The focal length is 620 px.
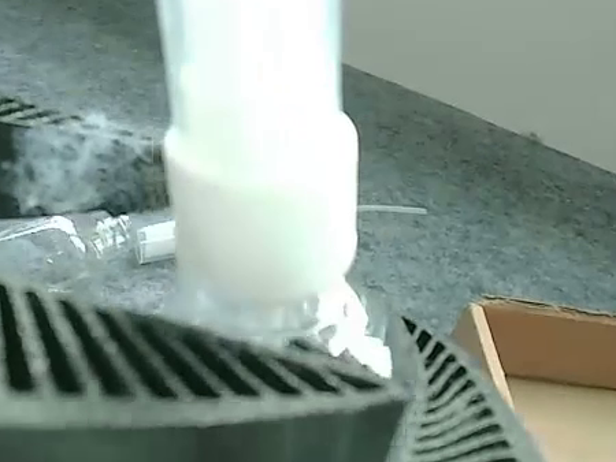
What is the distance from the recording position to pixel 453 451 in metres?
0.085

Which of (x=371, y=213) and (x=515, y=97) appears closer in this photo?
(x=371, y=213)

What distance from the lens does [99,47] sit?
40.9cm

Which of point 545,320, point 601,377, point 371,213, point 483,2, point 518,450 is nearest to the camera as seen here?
point 518,450

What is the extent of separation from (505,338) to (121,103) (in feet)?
0.828

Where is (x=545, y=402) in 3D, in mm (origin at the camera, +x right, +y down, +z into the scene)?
(100, 72, 270)

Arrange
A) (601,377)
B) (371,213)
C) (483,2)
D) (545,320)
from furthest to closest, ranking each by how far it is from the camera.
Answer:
(483,2), (371,213), (601,377), (545,320)

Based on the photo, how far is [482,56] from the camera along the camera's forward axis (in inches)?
17.01

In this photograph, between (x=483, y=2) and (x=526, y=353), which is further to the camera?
(x=483, y=2)

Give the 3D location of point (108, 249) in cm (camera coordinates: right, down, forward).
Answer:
(-9.0, 0.8, 27.6)

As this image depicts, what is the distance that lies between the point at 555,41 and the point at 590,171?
9.2 centimetres

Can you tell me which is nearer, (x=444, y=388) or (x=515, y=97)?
(x=444, y=388)

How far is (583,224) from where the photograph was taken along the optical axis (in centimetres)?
38.3

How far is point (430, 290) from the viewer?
0.308m

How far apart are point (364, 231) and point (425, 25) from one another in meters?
0.187

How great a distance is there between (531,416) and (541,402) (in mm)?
10

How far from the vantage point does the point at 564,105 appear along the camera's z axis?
429 mm

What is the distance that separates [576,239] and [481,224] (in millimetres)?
59

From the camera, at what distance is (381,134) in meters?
0.407

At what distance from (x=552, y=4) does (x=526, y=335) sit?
9.47 inches

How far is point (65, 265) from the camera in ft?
0.867

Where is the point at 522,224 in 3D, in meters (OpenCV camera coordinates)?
(0.125, -0.004, 0.369)

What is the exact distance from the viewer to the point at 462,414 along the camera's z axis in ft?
0.302
